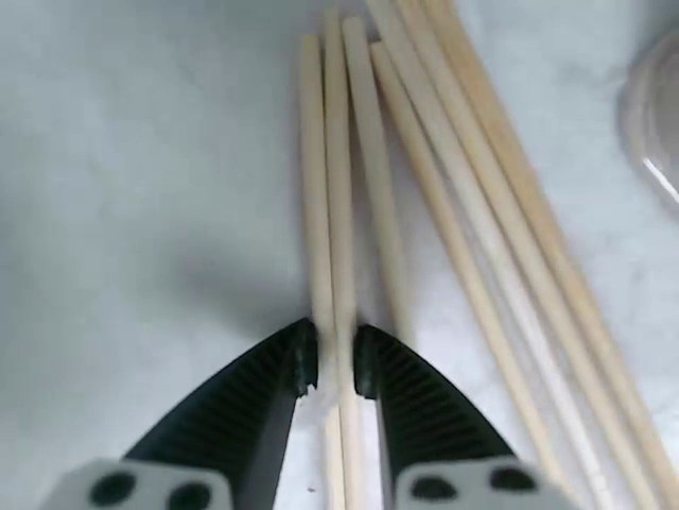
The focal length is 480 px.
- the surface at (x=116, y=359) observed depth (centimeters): 13.8
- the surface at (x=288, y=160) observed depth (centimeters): 12.7
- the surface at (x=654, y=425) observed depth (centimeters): 14.4
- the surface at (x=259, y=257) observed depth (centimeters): 13.4
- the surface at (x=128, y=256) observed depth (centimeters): 13.1
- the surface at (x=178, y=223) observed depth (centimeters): 13.0
